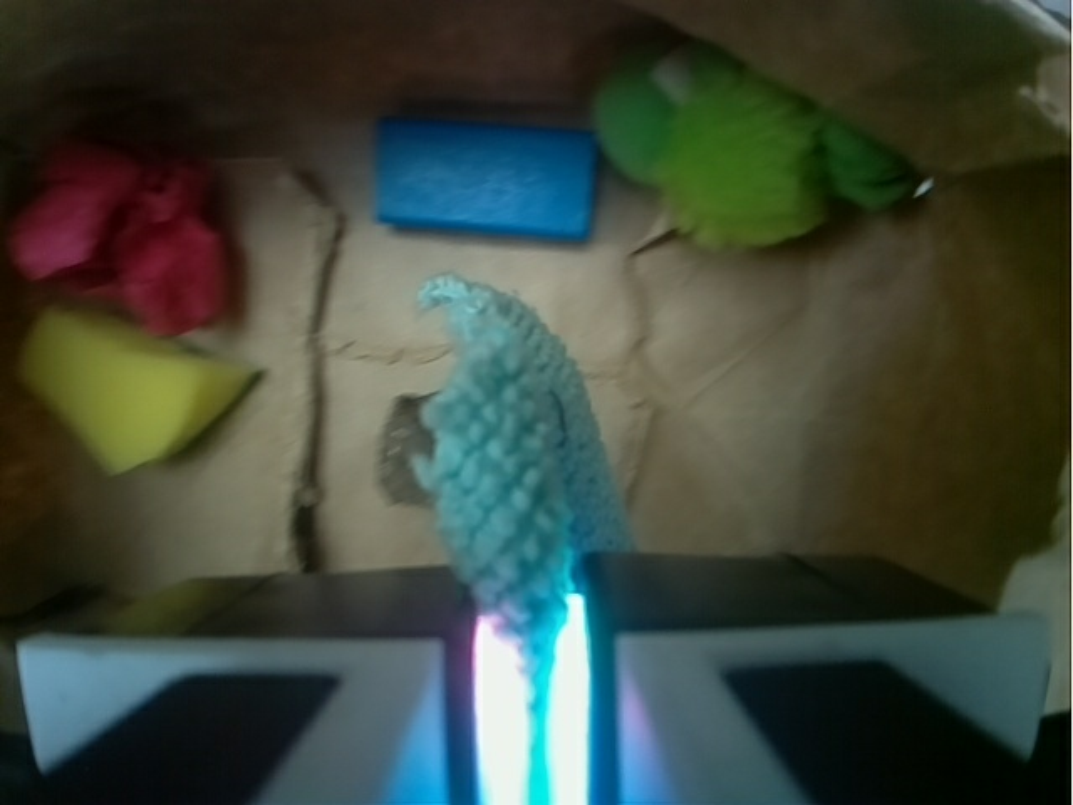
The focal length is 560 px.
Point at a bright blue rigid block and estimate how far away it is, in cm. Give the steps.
Position in the image: (466, 176)
Opposite edges: (376, 170), (592, 186)
Span in pixels = sqrt((592 - 376)^2 + (186 - 170)^2) = 217 px
Real span ≈ 6.1 cm
Distance from the camera = focal length * real span / span in pixels = 560 * 6.1 / 217 = 15.7 cm
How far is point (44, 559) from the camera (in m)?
0.182
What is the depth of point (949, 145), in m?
0.088
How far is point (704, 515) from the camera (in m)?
0.179
